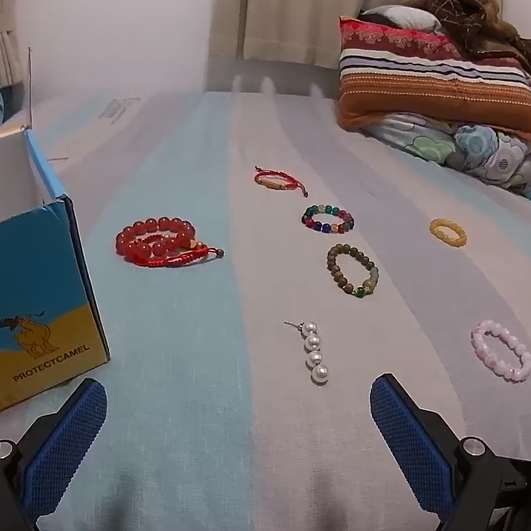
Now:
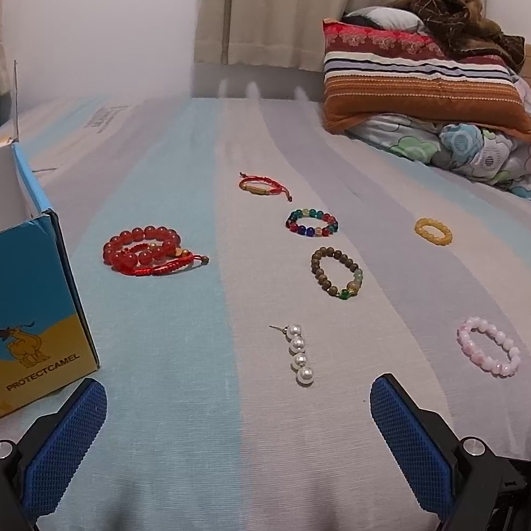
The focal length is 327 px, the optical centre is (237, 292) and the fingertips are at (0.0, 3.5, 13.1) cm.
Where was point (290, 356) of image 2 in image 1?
[305, 353]
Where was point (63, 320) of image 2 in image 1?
[74, 310]
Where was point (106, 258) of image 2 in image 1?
[119, 248]
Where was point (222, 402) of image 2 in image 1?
[234, 399]
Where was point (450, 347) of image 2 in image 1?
[463, 349]
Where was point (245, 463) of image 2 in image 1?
[255, 462]
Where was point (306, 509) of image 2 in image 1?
[315, 510]
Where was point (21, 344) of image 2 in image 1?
[29, 334]
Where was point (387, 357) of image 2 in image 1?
[401, 357]
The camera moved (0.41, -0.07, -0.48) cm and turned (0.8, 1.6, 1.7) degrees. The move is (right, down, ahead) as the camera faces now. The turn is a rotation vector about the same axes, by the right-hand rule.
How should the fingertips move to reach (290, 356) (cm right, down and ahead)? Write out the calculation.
Same point in image 1: (305, 353)
Lens distortion: small
Without the rotation = (305, 353) rotated by (-0.8, -1.6, -1.7) degrees = (298, 355)
Disparity in x = 298 − 290 = 8 px, too small to triangulate
Estimated depth ≈ 22.7 cm
Right of the camera = (x − centre x) × depth ÷ focal length = (290 − 237) × 22.7 ÷ 327 = 3.7 cm
Down from the camera = (y − centre y) × depth ÷ focal length = (356 − 292) × 22.7 ÷ 327 = 4.4 cm
From the fingertips = (right, down, depth) − fingertips = (3.7, 4.4, 22.7) − (0.0, 3.5, 13.1) = (3.7, 0.9, 9.6) cm
Between the fingers? no
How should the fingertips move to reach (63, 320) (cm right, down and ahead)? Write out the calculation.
Same point in image 1: (74, 310)
Lens distortion: too large to triangulate
Estimated depth ≈ 16.9 cm
Right of the camera ≈ -10.0 cm
Down from the camera ≈ 1.6 cm
From the fingertips = (right, down, depth) − fingertips = (-10.0, 1.6, 16.9) − (0.0, 3.5, 13.1) = (-10.0, -1.9, 3.8) cm
Between the fingers? no
